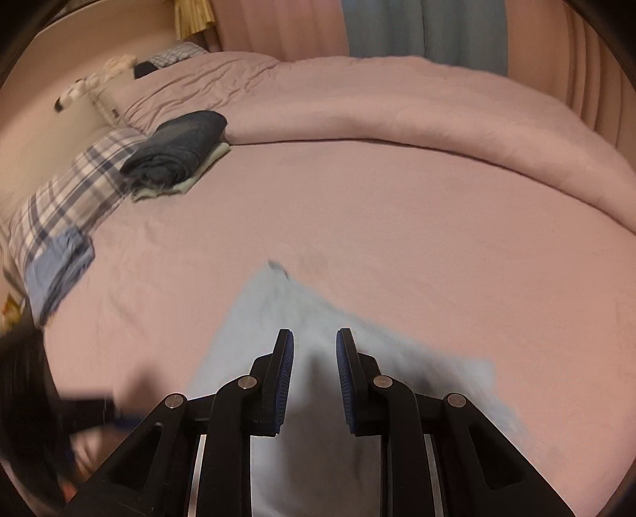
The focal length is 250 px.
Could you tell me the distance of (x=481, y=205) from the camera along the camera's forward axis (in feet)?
0.86

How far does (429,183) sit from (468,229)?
0.10m

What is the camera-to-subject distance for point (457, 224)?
250 mm

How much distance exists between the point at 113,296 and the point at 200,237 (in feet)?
0.59

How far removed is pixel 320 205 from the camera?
0.31m

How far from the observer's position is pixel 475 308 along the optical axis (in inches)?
7.40

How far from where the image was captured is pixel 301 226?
0.956 feet

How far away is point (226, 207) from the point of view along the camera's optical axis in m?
0.35

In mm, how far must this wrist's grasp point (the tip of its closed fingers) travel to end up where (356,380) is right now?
51

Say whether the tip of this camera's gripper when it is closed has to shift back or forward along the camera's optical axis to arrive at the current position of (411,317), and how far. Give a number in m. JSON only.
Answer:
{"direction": "forward", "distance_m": 0.067}

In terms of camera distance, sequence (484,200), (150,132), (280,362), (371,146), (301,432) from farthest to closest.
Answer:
1. (150,132)
2. (371,146)
3. (484,200)
4. (301,432)
5. (280,362)

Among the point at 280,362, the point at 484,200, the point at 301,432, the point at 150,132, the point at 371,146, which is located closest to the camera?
the point at 280,362

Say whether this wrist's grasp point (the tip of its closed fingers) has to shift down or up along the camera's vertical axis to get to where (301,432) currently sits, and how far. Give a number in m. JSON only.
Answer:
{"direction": "down", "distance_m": 0.080}

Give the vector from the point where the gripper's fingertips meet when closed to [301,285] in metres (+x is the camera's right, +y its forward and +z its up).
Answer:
(-0.016, 0.106, 0.023)

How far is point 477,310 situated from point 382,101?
38.0 cm

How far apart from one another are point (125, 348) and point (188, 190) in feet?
1.08

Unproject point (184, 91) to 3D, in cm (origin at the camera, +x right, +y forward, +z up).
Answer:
(-47.6, 59.6, 64.2)

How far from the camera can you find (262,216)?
31.8 centimetres

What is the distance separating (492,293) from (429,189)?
0.556 feet

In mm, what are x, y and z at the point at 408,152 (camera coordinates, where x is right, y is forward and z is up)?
(154, 359, 200)

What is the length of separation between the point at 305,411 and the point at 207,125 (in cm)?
56.8

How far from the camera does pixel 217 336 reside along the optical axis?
21.3cm

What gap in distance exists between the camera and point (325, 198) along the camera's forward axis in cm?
31.7

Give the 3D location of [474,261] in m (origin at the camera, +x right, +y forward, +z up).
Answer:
(0.164, 0.217, 0.009)

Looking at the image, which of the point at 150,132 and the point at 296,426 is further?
the point at 150,132

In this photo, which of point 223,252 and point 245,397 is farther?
point 223,252

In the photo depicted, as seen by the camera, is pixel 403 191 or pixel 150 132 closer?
pixel 403 191
